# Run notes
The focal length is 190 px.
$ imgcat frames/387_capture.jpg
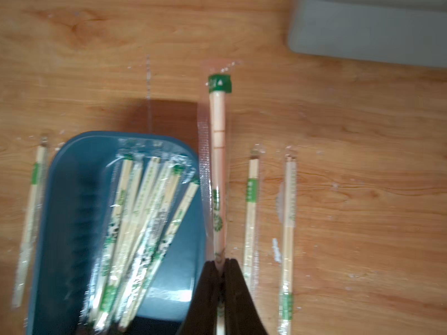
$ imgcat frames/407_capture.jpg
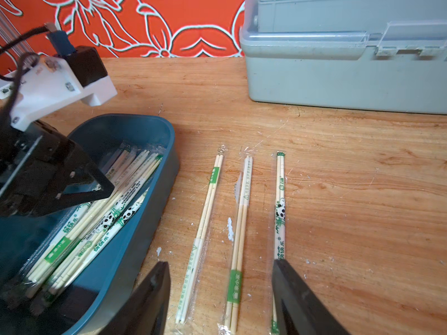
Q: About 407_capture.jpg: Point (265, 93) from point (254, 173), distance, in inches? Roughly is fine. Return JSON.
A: {"result_in": 6}
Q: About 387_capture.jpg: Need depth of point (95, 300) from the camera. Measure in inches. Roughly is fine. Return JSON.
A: {"result_in": 9}
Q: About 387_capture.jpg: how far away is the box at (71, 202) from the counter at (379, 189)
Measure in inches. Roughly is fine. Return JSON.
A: {"result_in": 14}
